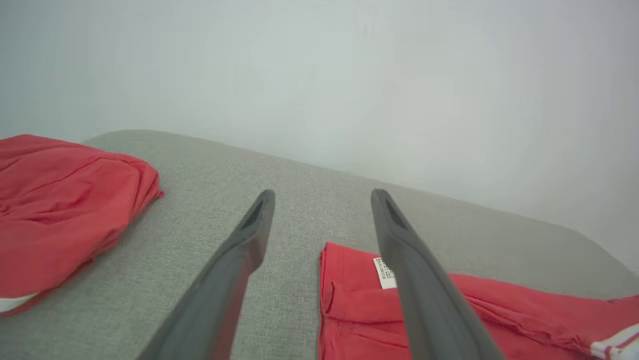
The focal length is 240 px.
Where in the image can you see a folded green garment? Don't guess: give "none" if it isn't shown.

none

Okay, the spot at pixel (x=492, y=133) versus the spot at pixel (x=583, y=287): which one's closer to the camera?

The closer one is the spot at pixel (x=583, y=287).

Range to the red garment at pixel (x=60, y=210), in inches? Don't guess: give "none" if it isn't shown.

7.7 in.

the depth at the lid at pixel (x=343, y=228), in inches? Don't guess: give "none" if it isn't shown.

none

i need the depth for the spot at pixel (x=321, y=38)
(in inches)

Maybe 18.5 in.

